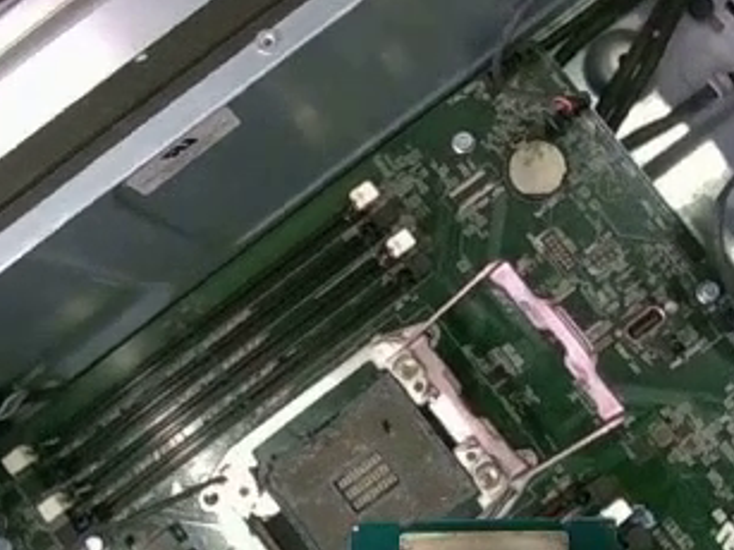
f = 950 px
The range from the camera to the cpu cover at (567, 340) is 32.5 centimetres.
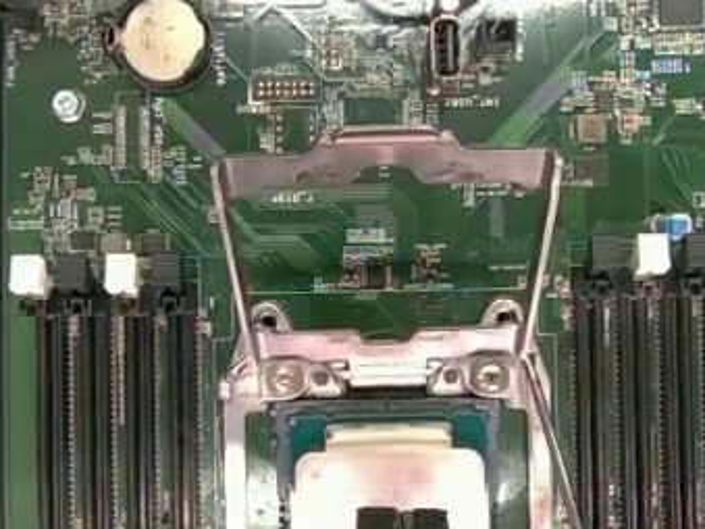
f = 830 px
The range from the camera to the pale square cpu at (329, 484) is 18.5 centimetres.
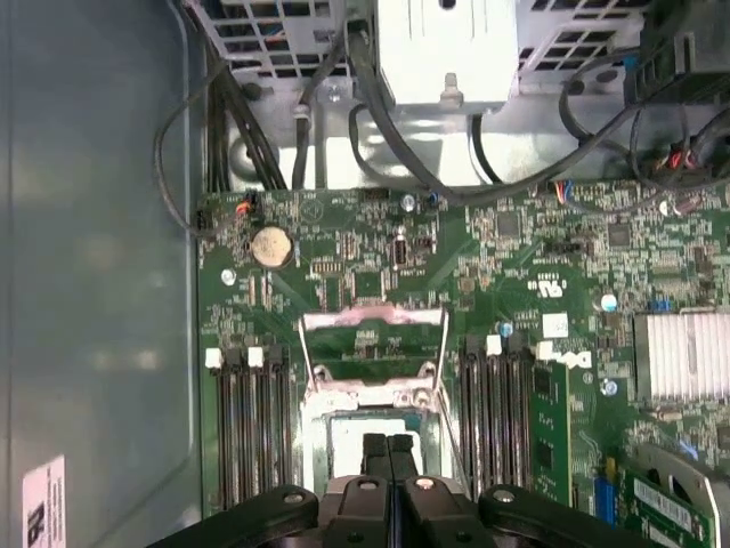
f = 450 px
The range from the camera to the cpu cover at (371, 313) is 23.3 centimetres.
